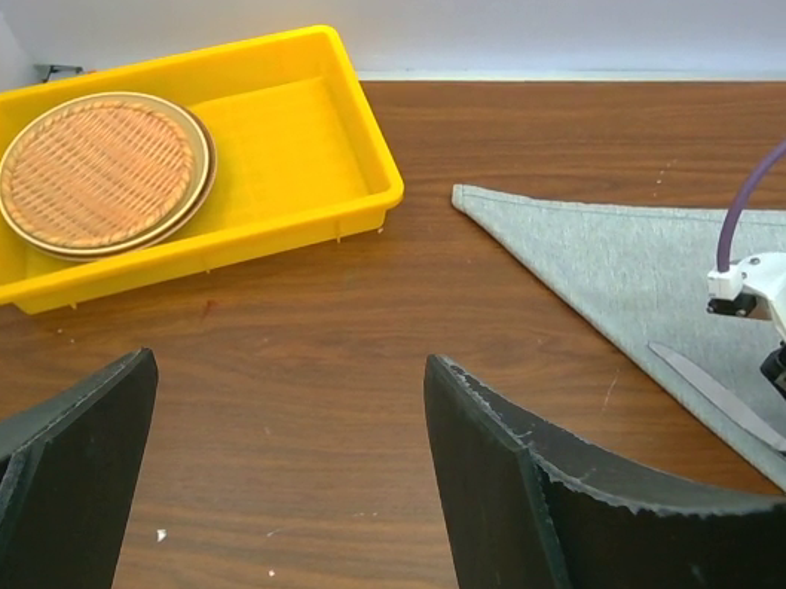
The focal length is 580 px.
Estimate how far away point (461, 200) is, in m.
0.564
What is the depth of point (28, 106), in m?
0.593
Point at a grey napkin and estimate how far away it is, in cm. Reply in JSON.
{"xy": [629, 266], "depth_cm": 52.6}
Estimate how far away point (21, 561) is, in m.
0.081
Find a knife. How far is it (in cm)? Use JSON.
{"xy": [721, 397], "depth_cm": 46.1}
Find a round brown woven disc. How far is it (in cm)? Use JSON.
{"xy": [104, 167], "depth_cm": 56.5}
